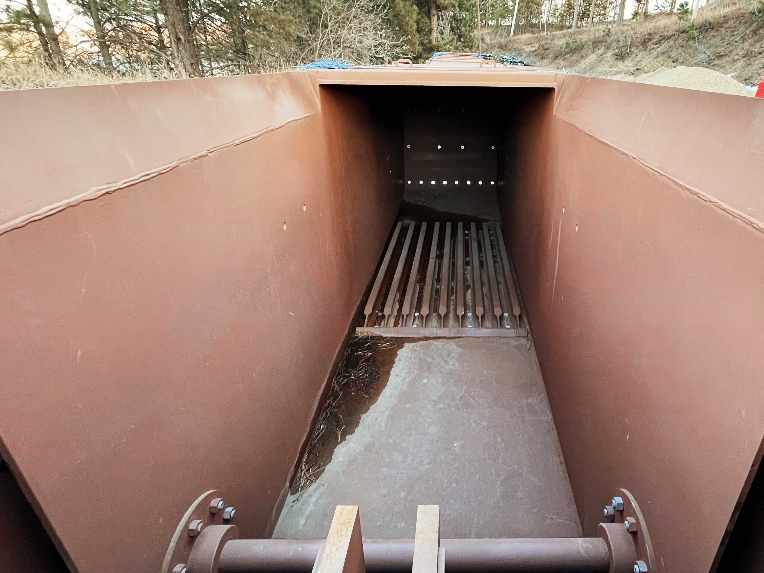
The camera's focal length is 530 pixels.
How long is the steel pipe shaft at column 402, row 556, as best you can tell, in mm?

1150 mm

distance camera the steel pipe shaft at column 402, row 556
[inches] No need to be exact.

60 in

